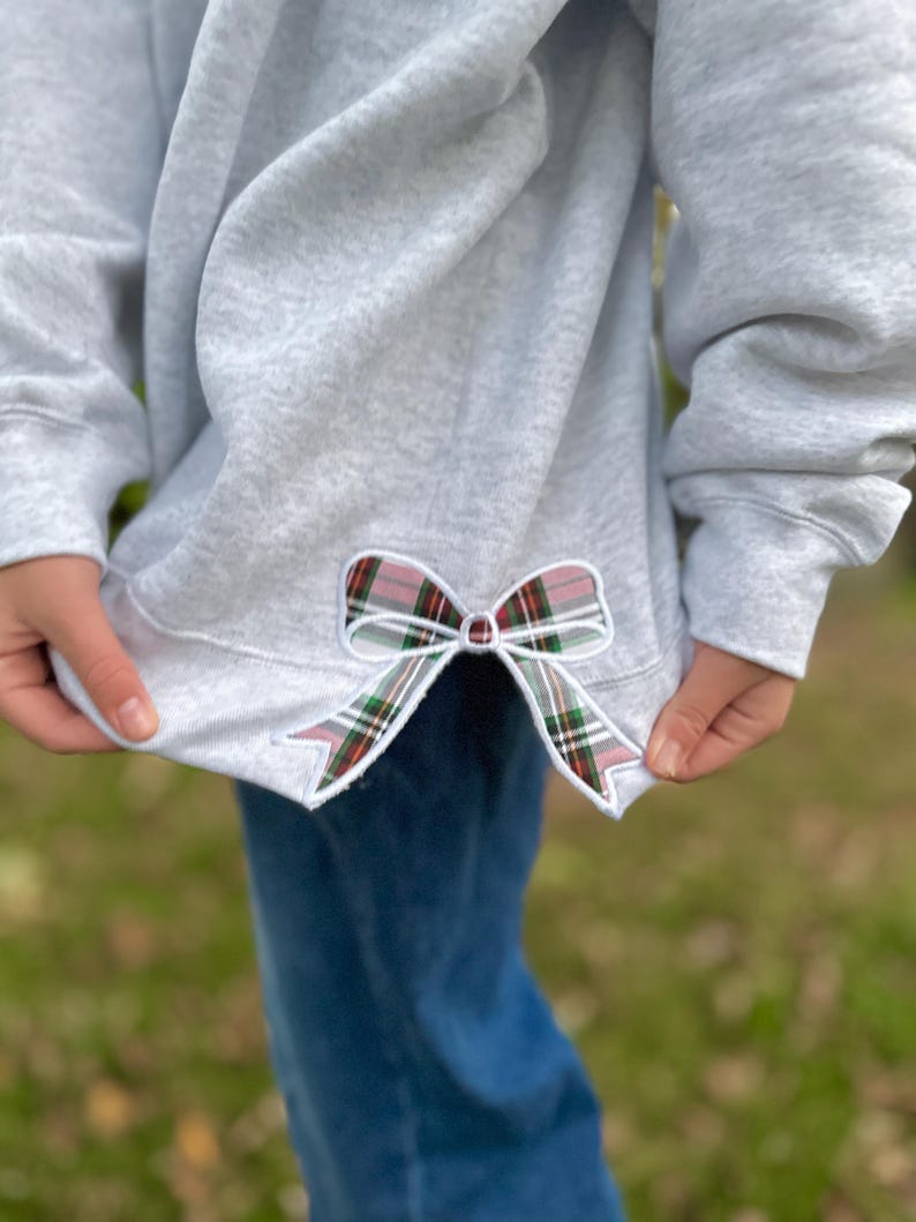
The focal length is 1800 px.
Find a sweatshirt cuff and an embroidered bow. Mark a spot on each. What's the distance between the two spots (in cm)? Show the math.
Sweatshirt cuff: pixel (758, 582), depth: about 63.9 cm
Embroidered bow: pixel (441, 629), depth: about 64.2 cm
Offset across the image: about 11.4 cm
Depth offset = 64.2 - 63.9 = 0.3 cm
Distance = sqrt(offset across the image^2 + depth offset^2) = sqrt(11.4^2 + 0.3^2) = 11.4 cm
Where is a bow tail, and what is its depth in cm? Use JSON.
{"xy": [365, 724], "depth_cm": 63.0}
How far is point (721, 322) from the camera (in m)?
0.640
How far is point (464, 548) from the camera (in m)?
0.641
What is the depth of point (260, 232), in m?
0.630
